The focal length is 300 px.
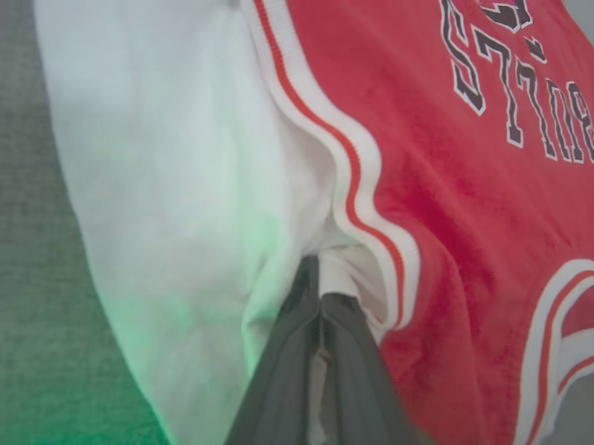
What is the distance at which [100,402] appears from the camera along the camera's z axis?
0.068m

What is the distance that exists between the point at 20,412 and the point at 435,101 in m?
0.162

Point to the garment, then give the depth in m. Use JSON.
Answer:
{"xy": [486, 204], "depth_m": 0.133}

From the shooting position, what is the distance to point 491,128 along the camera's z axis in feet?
0.494

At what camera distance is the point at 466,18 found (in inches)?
6.40

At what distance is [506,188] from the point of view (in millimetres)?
137

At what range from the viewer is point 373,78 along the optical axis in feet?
0.370

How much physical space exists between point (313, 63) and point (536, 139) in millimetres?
157

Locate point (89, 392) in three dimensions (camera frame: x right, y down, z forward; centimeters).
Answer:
(-4.5, 3.7, 6.9)

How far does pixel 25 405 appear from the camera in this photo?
2.72 inches

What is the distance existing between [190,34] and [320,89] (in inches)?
1.71

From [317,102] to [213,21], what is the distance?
0.042 meters

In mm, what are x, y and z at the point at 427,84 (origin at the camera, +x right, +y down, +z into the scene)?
(57, -60, 126)

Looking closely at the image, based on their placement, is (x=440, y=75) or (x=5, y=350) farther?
(x=440, y=75)

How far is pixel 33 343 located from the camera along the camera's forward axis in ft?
0.224

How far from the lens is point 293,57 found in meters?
0.101

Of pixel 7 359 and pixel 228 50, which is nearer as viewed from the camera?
pixel 7 359

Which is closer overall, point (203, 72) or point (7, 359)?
point (7, 359)
